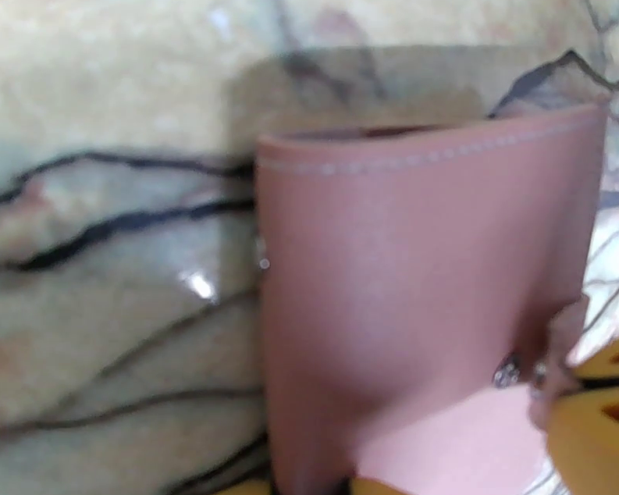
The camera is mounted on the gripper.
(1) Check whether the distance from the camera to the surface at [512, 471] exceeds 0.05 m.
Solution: yes
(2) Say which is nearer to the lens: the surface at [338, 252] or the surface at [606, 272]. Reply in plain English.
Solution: Out of the surface at [338, 252] and the surface at [606, 272], closest to the camera is the surface at [338, 252].
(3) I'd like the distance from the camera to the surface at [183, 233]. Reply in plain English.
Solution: The picture puts the surface at [183, 233] at a depth of 0.069 m.
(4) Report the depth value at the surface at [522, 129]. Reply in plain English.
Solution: In this image, the depth of the surface at [522, 129] is roughly 0.076 m.
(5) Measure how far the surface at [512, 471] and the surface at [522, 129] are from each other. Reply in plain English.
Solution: distance from the surface at [512, 471] to the surface at [522, 129] is roughly 0.101 m
